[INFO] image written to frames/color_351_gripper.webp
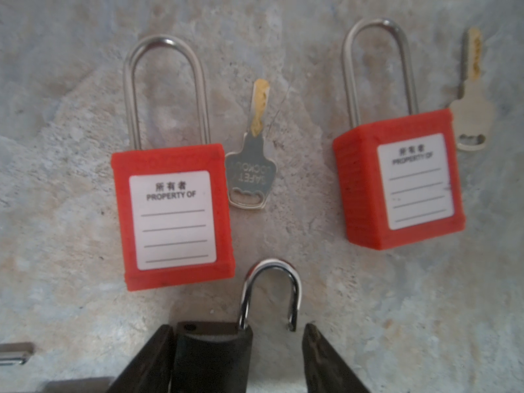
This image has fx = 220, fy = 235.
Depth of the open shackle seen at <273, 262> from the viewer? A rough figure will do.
Close to 10 cm.
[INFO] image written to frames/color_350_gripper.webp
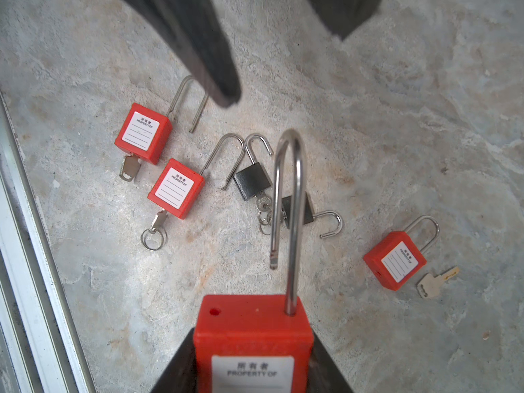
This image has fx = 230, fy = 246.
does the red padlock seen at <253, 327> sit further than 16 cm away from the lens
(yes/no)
no
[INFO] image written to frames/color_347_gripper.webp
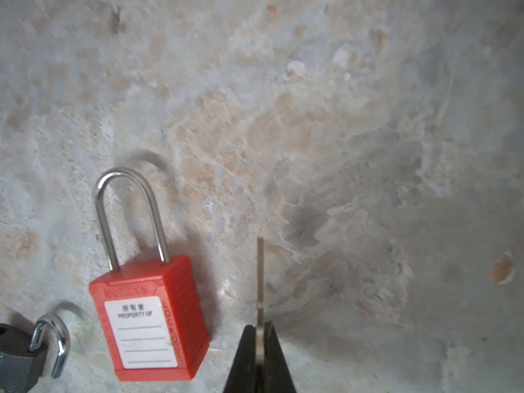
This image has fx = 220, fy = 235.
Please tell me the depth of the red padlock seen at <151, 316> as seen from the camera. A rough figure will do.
It's 9 cm away.
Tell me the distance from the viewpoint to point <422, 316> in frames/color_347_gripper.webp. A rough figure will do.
Roughly 9 cm.
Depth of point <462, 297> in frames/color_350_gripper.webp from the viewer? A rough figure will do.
Roughly 27 cm.
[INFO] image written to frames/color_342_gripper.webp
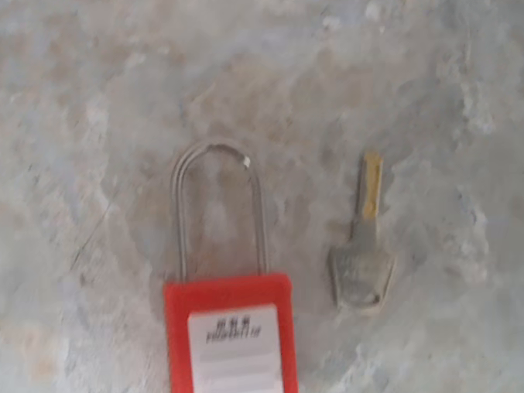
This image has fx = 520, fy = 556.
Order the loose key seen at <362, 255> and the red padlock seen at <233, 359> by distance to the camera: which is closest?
That would be the red padlock.
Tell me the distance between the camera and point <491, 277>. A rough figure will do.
Estimated at 20 cm.
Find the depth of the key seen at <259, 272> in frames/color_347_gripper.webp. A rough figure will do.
Looks like 10 cm.
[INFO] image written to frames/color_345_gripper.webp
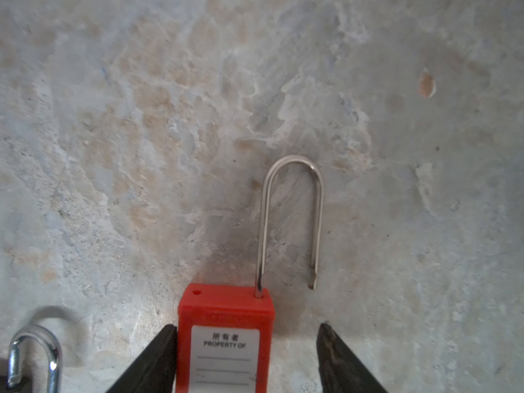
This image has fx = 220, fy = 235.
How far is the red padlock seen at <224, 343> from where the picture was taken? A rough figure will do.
Around 8 cm.
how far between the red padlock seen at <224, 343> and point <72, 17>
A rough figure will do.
My estimate is 14 cm.
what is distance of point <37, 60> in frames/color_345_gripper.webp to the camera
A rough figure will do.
It's 9 cm away.
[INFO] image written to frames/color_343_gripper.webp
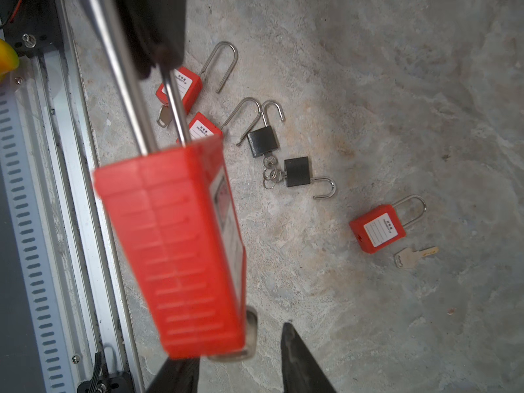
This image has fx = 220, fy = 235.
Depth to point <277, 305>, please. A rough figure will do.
About 28 cm from the camera.
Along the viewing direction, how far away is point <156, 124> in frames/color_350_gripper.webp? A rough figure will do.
Point <156, 124> in frames/color_350_gripper.webp sits about 23 cm away.
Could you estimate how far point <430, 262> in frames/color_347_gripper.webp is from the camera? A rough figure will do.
9 cm.
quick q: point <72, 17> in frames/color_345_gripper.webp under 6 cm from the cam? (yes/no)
no
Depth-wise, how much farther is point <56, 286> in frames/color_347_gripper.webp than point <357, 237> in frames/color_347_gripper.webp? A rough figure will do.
Roughly 3 cm.
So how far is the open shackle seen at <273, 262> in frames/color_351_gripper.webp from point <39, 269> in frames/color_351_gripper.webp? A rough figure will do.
approx 10 cm
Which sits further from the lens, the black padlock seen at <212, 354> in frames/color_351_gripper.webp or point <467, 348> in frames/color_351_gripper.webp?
That's point <467, 348> in frames/color_351_gripper.webp.
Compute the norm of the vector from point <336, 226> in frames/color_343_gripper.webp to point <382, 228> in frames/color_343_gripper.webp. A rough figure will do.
5 cm or so.
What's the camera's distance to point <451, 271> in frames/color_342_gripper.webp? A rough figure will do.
20 cm, roughly.
